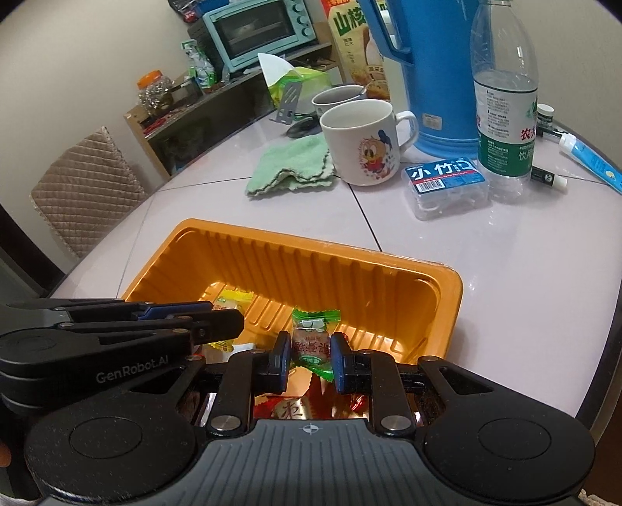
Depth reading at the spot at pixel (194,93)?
The distance from the camera to the spot at pixel (194,93) comes out to 89.3 cm.

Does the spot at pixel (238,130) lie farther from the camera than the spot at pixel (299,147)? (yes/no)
yes

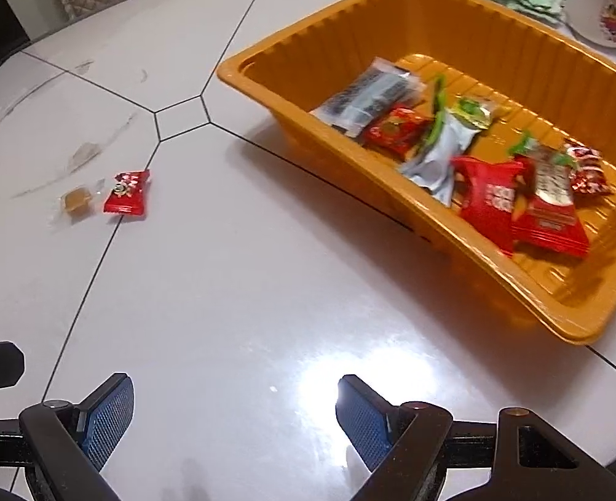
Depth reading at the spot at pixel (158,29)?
The distance from the camera to the spot at pixel (158,29) comes out to 49.2 cm.

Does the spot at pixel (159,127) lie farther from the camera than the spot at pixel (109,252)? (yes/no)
yes

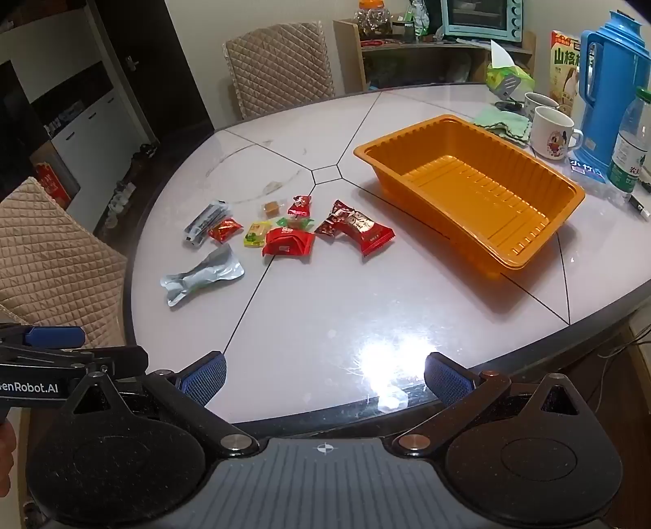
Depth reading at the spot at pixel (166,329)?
The distance from the camera to the spot at pixel (166,329) comes out to 36.3 cm.

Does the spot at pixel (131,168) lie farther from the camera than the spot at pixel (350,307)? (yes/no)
yes

